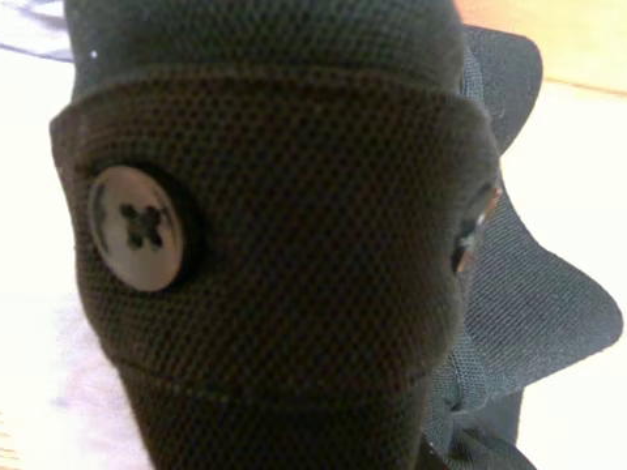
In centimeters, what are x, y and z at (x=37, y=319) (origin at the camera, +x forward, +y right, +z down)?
(28.5, -18.6, 5.7)

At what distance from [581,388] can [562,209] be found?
123 millimetres

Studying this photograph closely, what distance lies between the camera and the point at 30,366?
0.917ft

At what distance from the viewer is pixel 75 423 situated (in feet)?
0.89

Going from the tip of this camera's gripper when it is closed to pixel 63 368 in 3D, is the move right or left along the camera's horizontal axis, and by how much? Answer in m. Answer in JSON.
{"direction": "left", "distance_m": 0.164}

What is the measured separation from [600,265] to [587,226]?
0.03 meters

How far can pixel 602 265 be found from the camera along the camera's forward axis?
0.962ft

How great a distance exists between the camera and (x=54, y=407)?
0.897ft

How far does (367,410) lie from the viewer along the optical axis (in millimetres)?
55

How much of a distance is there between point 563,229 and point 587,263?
28 millimetres

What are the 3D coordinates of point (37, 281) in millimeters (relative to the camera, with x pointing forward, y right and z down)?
(290, -189, 32)

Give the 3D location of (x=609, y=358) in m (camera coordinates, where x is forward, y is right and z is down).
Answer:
(0.281, 0.200, 0.083)

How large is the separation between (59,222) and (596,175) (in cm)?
38.7

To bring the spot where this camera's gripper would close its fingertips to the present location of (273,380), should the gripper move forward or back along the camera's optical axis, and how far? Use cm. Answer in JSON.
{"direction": "back", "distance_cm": 4.2}

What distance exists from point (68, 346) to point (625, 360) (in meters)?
0.37

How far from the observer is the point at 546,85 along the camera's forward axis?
319 millimetres

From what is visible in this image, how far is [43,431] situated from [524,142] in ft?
1.26

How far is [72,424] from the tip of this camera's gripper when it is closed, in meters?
0.25

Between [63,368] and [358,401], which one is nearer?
[358,401]

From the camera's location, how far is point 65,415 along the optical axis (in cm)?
27.2

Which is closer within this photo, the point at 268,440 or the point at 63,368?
the point at 268,440

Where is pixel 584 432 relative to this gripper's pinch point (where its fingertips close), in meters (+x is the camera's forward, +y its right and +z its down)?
(0.177, 0.177, 0.095)

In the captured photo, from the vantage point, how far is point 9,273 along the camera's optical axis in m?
0.29

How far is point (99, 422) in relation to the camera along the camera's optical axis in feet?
0.88
